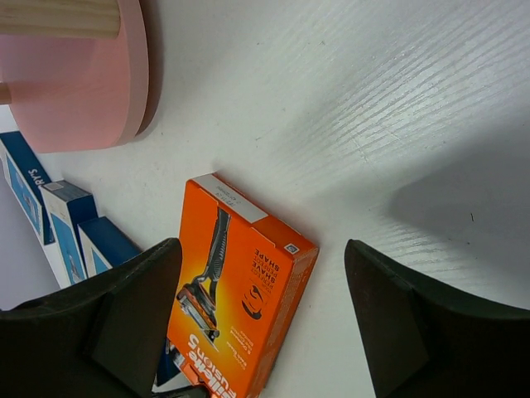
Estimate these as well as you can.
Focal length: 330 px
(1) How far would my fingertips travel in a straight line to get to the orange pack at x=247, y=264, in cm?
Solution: 5.9 cm
